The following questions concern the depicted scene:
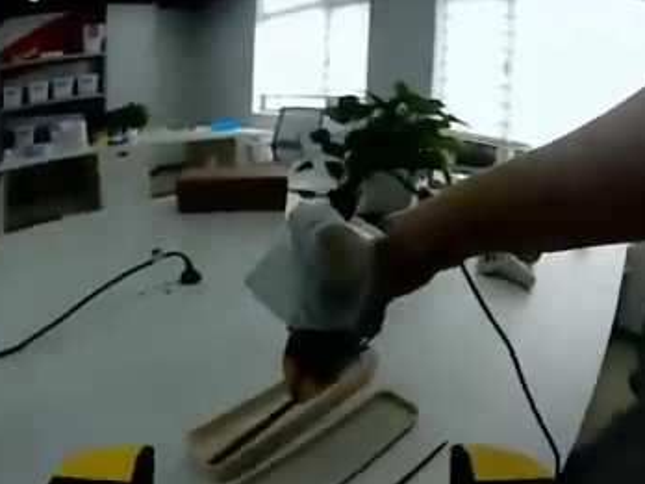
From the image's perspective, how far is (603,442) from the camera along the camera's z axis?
1035mm

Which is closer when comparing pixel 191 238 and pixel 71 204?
pixel 191 238

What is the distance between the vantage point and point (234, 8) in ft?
14.912

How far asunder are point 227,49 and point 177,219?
185.89 inches

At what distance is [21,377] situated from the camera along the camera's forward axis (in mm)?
360

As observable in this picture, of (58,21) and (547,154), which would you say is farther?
(58,21)

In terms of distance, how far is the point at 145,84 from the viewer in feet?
16.442

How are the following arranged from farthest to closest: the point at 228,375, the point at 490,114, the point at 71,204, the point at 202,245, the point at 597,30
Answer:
the point at 71,204, the point at 490,114, the point at 597,30, the point at 202,245, the point at 228,375

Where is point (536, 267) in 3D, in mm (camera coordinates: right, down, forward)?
(480, 51, 785)

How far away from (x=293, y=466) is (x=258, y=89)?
4.706 meters

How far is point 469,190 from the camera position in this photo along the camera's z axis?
250 millimetres

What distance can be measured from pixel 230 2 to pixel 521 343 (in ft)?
18.215

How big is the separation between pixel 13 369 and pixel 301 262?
44.0cm

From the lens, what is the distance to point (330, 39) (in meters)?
3.524

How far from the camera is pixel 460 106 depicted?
266.0 cm

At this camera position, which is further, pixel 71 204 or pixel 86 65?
pixel 86 65

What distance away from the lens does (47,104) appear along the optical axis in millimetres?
4135

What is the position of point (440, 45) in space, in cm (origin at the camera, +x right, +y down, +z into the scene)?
(89.2, -149.8, 261.7)

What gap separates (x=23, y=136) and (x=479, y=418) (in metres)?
5.774

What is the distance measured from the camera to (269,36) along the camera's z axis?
4.170 meters

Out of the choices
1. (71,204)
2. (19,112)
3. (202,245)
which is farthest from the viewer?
(19,112)

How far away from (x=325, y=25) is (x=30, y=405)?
4.010m

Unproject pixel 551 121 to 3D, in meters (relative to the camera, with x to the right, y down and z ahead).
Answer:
(1.495, -0.810, 2.168)
